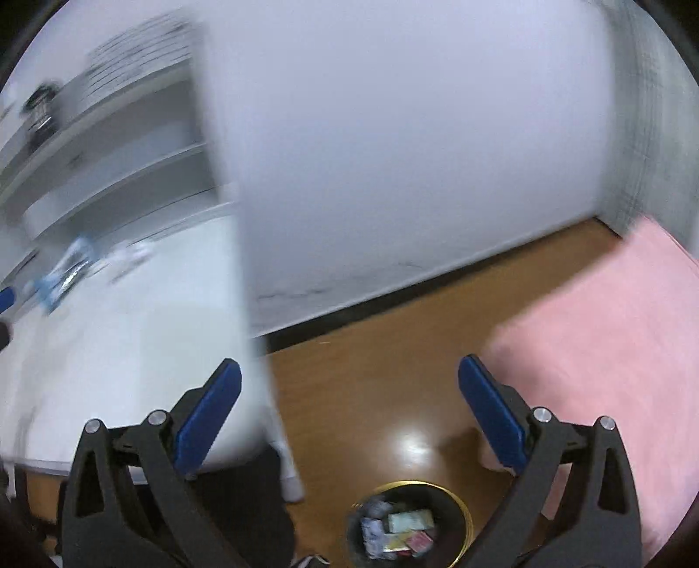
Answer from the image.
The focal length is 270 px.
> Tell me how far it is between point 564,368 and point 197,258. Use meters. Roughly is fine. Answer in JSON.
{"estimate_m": 0.66}
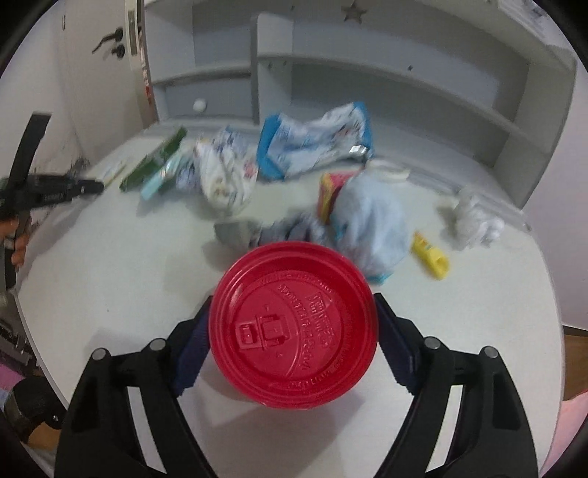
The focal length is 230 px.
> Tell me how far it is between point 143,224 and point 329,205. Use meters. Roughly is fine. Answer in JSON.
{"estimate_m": 0.18}
